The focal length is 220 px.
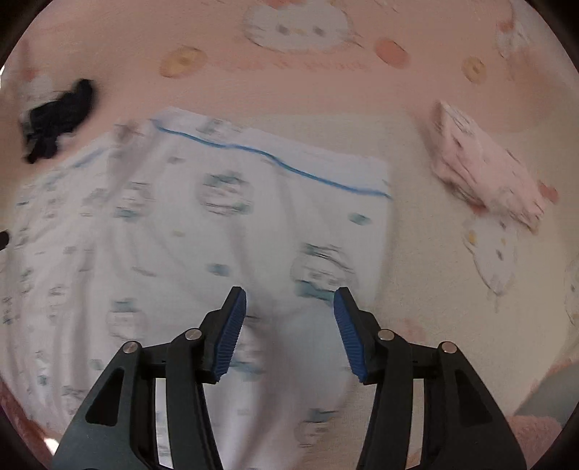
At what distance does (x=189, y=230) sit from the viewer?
152 millimetres

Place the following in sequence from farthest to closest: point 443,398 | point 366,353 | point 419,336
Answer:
point 419,336, point 366,353, point 443,398

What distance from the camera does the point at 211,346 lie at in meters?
0.076

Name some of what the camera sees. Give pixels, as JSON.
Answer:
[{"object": "fluffy pink fabric", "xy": [536, 434]}, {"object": "folded pink patterned garment", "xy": [485, 181]}]

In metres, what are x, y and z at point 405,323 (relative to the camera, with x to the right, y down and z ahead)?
(0.089, 0.061, 0.145)

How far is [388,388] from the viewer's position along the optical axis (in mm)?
54

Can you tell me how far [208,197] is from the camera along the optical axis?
6.37 inches

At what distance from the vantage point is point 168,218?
0.153m

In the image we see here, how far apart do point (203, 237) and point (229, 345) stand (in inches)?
3.42

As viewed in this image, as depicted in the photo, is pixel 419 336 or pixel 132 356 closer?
pixel 132 356

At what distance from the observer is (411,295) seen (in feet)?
0.500

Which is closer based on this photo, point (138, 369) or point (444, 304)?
point (138, 369)

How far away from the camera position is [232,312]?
0.327 feet

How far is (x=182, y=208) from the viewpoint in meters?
0.157

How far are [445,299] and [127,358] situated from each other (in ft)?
0.717

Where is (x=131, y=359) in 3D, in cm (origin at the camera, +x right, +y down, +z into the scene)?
(-6.2, 4.6, 6.2)

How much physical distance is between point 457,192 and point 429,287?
4.92 inches
